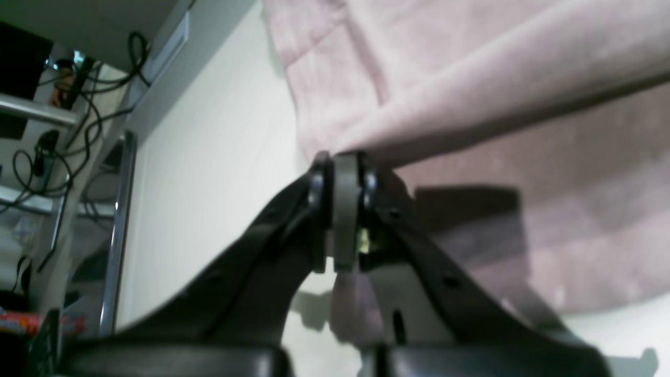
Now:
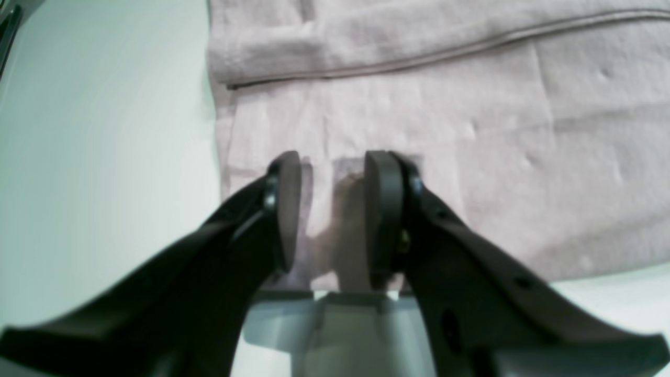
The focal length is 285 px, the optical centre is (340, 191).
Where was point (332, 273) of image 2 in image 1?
hidden
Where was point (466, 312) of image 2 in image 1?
on the gripper
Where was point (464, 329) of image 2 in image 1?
on the gripper
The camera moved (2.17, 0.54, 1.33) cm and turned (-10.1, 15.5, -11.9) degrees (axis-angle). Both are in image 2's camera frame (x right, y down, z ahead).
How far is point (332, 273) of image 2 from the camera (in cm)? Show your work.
In image 1: hidden, so can't triangulate
Estimated depth: about 12.7 cm
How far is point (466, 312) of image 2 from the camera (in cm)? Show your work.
In image 1: it moves with the camera, so can't triangulate
Estimated depth: about 6.5 cm
